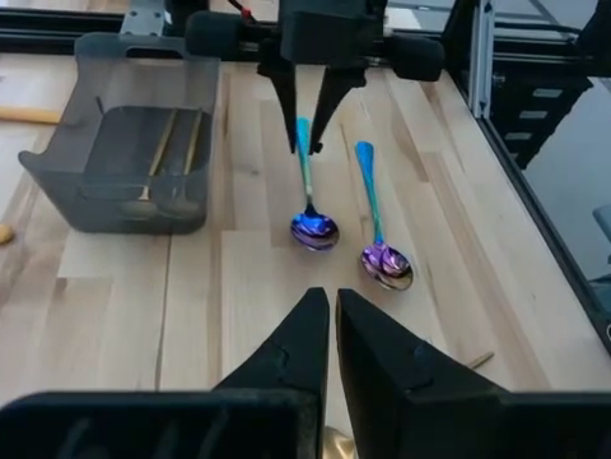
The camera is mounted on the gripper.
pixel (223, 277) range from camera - 344 mm
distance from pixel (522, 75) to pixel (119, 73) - 552 mm
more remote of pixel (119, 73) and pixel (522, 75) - pixel (522, 75)
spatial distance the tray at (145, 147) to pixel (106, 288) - 167 mm
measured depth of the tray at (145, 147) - 425 mm
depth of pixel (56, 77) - 476 mm
